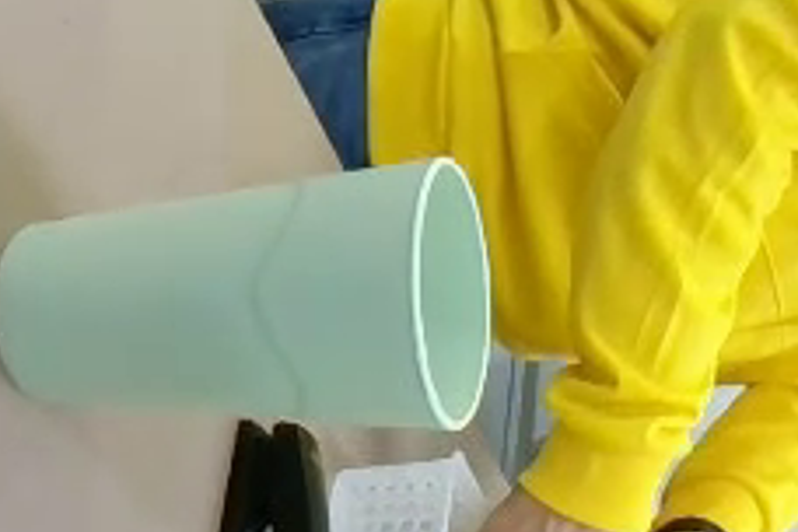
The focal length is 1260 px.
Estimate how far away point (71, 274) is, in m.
0.428
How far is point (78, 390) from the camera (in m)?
0.446
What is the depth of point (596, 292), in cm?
68.7
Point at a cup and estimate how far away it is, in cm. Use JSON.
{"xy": [320, 302], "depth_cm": 37.9}
